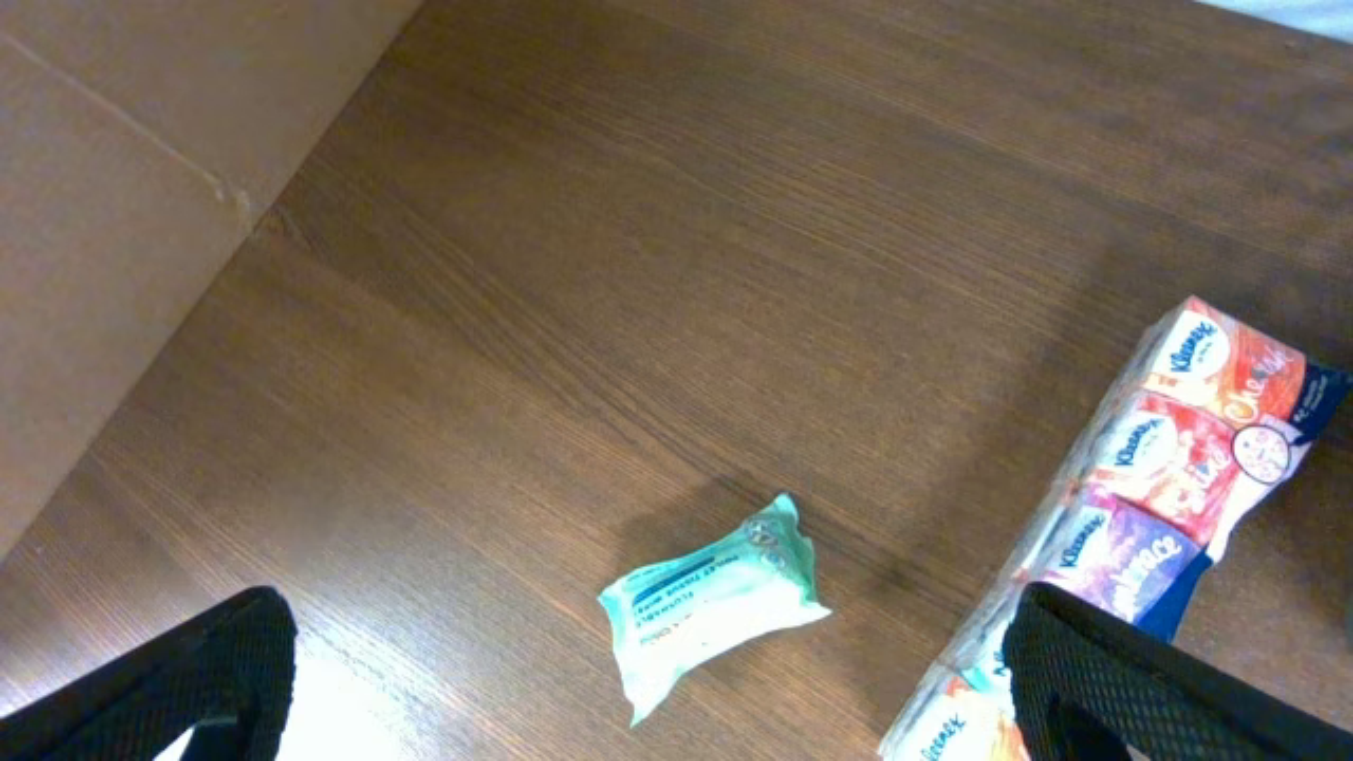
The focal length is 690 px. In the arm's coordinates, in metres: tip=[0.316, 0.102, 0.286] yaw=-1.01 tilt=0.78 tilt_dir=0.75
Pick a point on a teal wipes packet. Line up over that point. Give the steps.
Teal wipes packet: at (709, 599)
Going straight down, the gripper lands at: (765, 608)
Gap right in the picture ≈ -0.028 m
Gap up in the picture ≈ 0.003 m
Picture right, in the arm's axes = (cos(yaw), sin(yaw)) = (cos(-1.01), sin(-1.01)) = (0.532, -0.847)
Picture up, in the arm's axes = (-sin(yaw), cos(yaw)) = (0.847, 0.532)
Move = gap right × picture right + gap up × picture up = -0.028 × (0.532, -0.847) + 0.003 × (0.847, 0.532) = (-0.012, 0.025) m
Goal = tip + move = (0.316, 0.102) + (-0.012, 0.025) = (0.304, 0.127) m
Length of the move = √((-0.012)² + 0.025²) = 0.028 m
Lined up to begin with (within 0.02 m)? 0.028 ≥ 0.02, so no
